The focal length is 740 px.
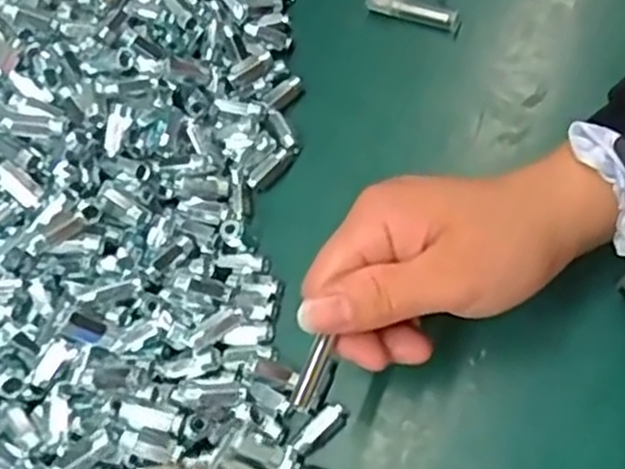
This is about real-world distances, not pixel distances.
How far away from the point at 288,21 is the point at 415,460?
0.259m

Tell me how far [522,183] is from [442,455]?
13.2 cm

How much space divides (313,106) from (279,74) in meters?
0.027

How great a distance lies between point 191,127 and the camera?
413mm

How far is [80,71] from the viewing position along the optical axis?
42.0cm

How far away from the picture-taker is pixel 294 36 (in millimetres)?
445

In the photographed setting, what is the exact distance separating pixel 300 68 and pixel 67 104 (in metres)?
0.127

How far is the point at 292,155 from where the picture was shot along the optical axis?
417 mm

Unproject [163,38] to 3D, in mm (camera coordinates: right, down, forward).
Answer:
(-84, -114, 433)

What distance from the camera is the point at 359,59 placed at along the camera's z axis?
428 millimetres

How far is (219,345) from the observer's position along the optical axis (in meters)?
0.385

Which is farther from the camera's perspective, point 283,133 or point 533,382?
point 283,133

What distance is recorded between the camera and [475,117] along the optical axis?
0.400m

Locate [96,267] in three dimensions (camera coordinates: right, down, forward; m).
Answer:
(-0.104, 0.014, 0.392)

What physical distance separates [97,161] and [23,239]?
0.167 feet

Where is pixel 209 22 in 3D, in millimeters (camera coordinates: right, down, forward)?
(-60, -127, 444)

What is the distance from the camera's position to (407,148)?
1.332 feet

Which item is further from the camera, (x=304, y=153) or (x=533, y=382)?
(x=304, y=153)

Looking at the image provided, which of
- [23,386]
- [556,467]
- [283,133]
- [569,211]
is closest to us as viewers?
[569,211]

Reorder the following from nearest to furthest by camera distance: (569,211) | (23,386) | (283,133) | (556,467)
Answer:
(569,211)
(556,467)
(23,386)
(283,133)

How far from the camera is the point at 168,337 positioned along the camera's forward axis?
0.380m

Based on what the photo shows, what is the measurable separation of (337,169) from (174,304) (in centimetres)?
10.9
